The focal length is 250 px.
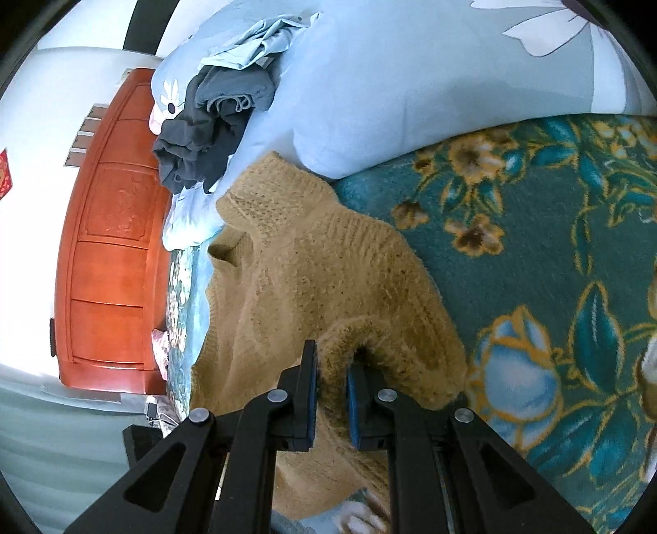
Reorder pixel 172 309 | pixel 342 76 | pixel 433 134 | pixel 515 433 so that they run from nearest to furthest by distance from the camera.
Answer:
pixel 515 433
pixel 433 134
pixel 342 76
pixel 172 309

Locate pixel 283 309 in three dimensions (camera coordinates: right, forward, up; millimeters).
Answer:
(-42, 237, -28)

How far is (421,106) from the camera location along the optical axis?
0.480ft

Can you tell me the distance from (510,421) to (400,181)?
190mm

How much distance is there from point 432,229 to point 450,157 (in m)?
0.058

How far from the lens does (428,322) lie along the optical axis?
14.4cm

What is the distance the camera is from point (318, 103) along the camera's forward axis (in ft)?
0.742

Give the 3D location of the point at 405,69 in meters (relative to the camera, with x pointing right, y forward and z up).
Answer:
(0.063, 0.145, 0.171)

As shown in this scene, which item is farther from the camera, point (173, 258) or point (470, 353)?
point (173, 258)

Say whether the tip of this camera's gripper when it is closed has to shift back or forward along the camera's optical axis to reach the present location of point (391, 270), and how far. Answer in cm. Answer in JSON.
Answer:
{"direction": "forward", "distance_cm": 3.4}

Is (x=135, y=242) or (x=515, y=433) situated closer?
(x=515, y=433)

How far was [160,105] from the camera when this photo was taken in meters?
0.628

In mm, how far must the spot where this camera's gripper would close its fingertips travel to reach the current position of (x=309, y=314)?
86

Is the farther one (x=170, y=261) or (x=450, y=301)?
(x=170, y=261)

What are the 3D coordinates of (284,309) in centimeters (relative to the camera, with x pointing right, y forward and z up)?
(-4.1, 23.6, -2.8)

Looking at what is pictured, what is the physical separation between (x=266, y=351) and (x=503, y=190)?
0.251 metres

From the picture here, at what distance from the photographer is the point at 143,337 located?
0.872 m

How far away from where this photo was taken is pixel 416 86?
0.464 feet

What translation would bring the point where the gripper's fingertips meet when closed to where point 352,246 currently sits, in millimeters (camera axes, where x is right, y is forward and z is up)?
(17, 57, 62)

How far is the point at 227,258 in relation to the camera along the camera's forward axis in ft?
1.339

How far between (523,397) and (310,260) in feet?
0.627

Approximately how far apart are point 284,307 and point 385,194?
13.6cm

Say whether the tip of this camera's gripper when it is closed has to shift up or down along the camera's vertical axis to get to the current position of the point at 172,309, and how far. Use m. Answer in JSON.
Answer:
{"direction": "down", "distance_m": 0.074}

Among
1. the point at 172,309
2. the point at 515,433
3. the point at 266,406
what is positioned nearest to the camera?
the point at 266,406

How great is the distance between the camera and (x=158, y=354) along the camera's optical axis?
34.13 inches

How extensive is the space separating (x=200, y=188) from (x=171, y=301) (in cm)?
55.4

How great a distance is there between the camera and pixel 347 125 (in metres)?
0.193
